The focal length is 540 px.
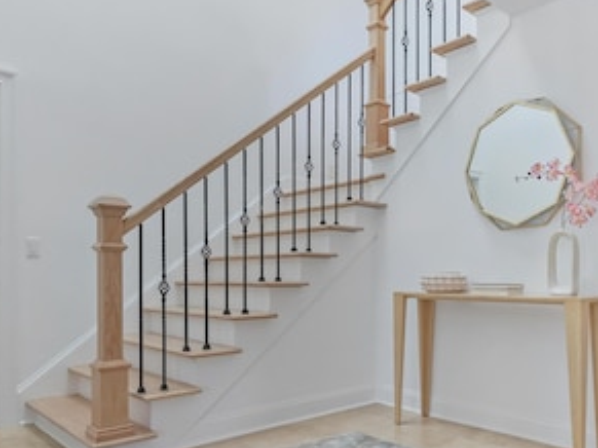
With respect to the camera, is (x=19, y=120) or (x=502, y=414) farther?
(x=19, y=120)

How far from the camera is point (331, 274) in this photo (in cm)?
355

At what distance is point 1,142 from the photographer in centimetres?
359

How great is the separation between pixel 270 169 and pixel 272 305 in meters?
1.70

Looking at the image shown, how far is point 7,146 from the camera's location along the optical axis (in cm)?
359

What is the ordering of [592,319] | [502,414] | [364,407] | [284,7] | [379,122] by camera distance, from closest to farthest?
[592,319], [502,414], [364,407], [379,122], [284,7]

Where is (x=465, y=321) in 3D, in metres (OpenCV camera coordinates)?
(1.03, 0.60, 3.13)

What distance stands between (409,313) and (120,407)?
70.2 inches

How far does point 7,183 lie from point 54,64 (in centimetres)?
81

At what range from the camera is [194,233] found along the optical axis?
4.30m

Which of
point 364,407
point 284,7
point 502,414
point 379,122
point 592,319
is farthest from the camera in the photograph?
point 284,7

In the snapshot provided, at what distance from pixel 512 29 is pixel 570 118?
0.70m

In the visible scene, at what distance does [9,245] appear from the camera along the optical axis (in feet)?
11.6

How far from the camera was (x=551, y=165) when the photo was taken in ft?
8.84

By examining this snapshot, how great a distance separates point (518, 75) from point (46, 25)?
2885 millimetres

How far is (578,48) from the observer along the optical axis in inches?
108

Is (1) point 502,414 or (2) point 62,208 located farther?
(2) point 62,208

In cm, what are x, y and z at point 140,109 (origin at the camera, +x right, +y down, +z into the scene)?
(-103, -75, 411)

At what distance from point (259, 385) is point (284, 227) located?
1.46 meters

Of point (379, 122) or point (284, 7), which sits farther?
point (284, 7)

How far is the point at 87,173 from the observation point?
3.86 m

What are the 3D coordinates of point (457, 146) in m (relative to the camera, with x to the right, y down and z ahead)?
(1.01, -0.47, 3.33)

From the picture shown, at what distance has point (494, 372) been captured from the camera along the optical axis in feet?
9.65
